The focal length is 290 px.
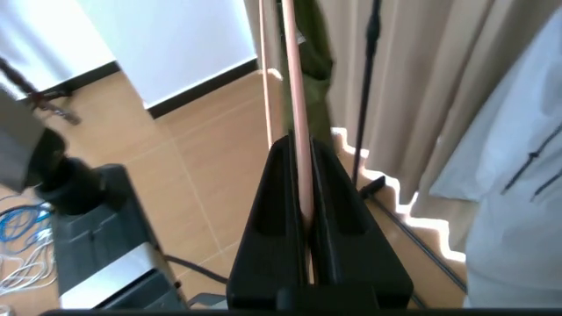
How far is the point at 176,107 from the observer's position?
2013mm

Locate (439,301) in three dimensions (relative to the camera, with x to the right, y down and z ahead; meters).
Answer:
(0.587, 0.523, 1.024)

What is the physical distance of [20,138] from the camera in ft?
1.187

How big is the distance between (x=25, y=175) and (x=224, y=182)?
1.161 metres

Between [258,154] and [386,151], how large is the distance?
2.294ft

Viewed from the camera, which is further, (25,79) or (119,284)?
(25,79)

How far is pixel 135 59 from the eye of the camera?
1.678 m

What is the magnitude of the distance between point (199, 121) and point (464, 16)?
5.201 ft

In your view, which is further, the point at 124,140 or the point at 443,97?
the point at 124,140

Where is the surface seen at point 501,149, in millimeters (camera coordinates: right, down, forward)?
(437, -18, 549)

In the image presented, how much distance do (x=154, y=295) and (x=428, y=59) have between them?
2.780 ft

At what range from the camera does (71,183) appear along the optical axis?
0.458 m

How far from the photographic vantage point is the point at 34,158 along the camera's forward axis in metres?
0.386

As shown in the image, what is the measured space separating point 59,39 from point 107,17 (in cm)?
100.4

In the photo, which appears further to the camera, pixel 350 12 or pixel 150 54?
pixel 150 54

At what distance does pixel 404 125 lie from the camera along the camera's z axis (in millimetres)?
1036

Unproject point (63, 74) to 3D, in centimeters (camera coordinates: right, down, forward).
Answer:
(-174.9, -68.7, 226.1)

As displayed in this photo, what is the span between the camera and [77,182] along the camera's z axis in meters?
0.466

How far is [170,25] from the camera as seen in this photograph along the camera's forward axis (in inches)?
65.54

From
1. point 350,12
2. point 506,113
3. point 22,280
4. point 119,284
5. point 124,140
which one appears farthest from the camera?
point 124,140

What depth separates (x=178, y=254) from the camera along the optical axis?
4.330ft

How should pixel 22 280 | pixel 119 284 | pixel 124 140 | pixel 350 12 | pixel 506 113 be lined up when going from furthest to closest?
pixel 124 140 → pixel 22 280 → pixel 350 12 → pixel 506 113 → pixel 119 284

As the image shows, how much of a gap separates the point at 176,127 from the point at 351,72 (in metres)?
1.257
